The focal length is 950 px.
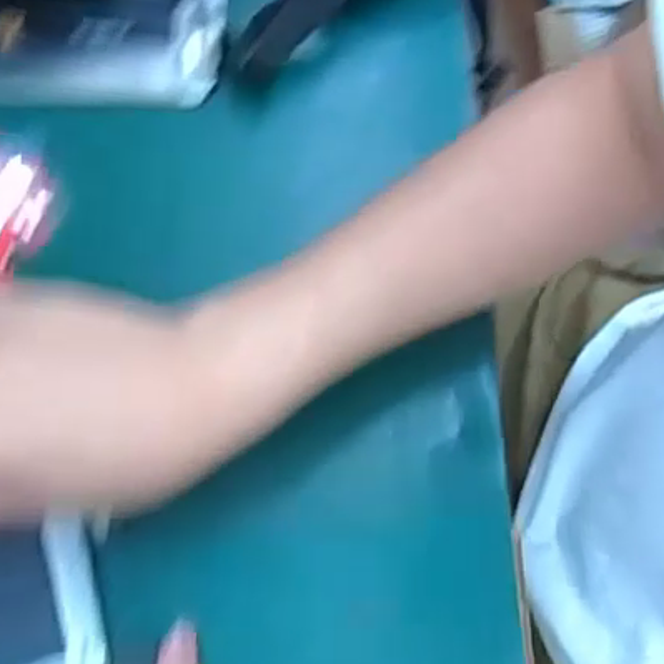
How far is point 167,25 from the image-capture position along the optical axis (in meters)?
0.505

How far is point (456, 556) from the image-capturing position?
43.1cm

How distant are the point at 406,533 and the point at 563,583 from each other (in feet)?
0.291

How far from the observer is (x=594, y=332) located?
0.562 metres

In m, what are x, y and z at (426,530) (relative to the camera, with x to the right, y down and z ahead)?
(0.043, 0.088, 0.434)

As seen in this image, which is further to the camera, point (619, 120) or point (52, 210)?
point (52, 210)

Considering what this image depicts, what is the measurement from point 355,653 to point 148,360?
0.152m

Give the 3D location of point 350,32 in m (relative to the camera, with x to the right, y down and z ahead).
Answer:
(0.009, -0.159, 0.494)

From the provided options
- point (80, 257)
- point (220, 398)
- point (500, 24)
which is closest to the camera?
point (220, 398)

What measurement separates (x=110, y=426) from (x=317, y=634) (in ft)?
0.419

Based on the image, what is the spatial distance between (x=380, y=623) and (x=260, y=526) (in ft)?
0.215

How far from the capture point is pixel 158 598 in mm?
421

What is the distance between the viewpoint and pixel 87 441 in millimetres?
366

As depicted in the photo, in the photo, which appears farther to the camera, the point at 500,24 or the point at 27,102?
the point at 500,24

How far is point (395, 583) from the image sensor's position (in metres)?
0.426

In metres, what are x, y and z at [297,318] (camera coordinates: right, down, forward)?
(-0.013, -0.006, 0.375)

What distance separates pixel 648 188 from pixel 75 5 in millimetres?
321

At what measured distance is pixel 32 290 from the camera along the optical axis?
0.396 meters

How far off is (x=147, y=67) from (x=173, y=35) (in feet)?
0.074

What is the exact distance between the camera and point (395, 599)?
1.389 feet

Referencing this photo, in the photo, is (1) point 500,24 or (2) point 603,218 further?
(1) point 500,24

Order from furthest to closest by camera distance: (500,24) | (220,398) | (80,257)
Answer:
(500,24) → (80,257) → (220,398)

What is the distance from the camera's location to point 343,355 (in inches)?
14.93
